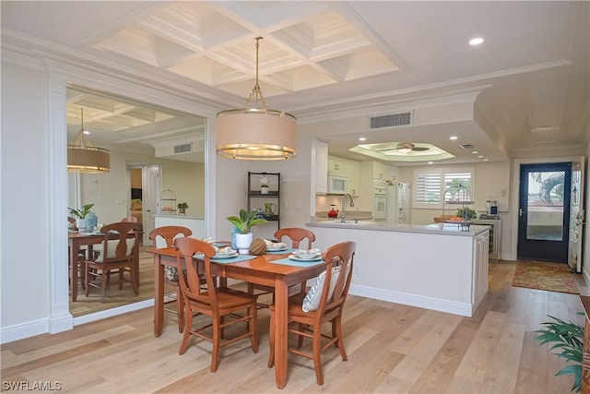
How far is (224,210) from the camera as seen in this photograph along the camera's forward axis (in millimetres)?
4801

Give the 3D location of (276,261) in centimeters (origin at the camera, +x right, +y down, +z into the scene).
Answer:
(-15, 51, 271)

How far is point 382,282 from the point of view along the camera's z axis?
438cm

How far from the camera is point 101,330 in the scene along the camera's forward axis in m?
3.24

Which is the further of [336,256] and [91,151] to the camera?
[91,151]

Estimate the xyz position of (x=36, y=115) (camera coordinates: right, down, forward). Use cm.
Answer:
(-230, -72, 307)

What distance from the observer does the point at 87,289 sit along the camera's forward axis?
3.76m

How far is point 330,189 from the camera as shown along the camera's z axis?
6.35 m

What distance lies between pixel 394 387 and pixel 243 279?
50.1 inches

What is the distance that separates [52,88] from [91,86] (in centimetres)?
34

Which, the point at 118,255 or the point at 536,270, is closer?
the point at 118,255

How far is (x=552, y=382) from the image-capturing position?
7.93ft

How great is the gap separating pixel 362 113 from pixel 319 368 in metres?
3.15

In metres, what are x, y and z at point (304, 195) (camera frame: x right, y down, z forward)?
(0.14, -0.03, 5.00)

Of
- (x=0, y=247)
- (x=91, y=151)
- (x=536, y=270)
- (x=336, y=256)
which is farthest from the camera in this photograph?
(x=536, y=270)

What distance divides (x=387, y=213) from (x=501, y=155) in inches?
98.4

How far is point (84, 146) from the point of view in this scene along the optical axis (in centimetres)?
349

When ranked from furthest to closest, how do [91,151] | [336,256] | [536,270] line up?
1. [536,270]
2. [91,151]
3. [336,256]

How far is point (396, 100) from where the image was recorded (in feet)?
13.3

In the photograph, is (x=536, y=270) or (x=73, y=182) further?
(x=536, y=270)

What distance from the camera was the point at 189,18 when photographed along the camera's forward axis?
274cm

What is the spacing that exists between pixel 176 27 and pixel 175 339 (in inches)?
103

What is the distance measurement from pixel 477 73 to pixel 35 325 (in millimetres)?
4656
